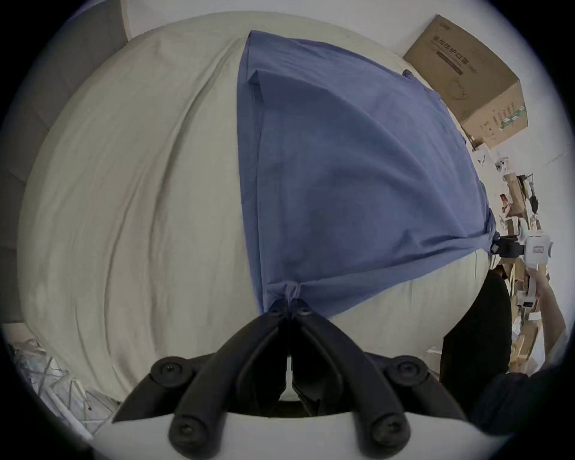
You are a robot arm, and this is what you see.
Question: Which lies at the greater depth: the spot at pixel column 306, row 253 or the spot at pixel column 202, row 305?
A. the spot at pixel column 202, row 305 B. the spot at pixel column 306, row 253
Answer: B

Question: How far off is the spot at pixel column 290, row 264 from whoever took this picture?
A. 6 cm B. 3 cm C. 12 cm D. 2 cm
Answer: C

Question: What is the true 3D distance from the spot at pixel column 158, row 123 to the spot at pixel column 306, row 253?
A. 29 cm B. 45 cm C. 19 cm
Answer: C

Question: How much distance separates the camera from the spot at pixel column 158, row 123?
A. 18 cm B. 11 cm C. 7 cm D. 5 cm
Answer: B

Question: How far is the spot at pixel column 235, row 201 from the spot at pixel column 202, row 305?
A. 3 cm B. 17 cm C. 36 cm D. 8 cm
Answer: D

Question: Not the pixel distance, the real one: how far is the spot at pixel column 173, row 104 from the spot at pixel column 290, row 264?
A. 5 cm B. 20 cm C. 10 cm
Answer: B

Question: Find the depth of the spot at pixel column 173, row 104.
A. 6 cm B. 8 cm C. 12 cm
Answer: C

Question: please estimate depth for the spot at pixel column 155, row 126
A. 11 cm B. 17 cm C. 7 cm D. 26 cm
Answer: A

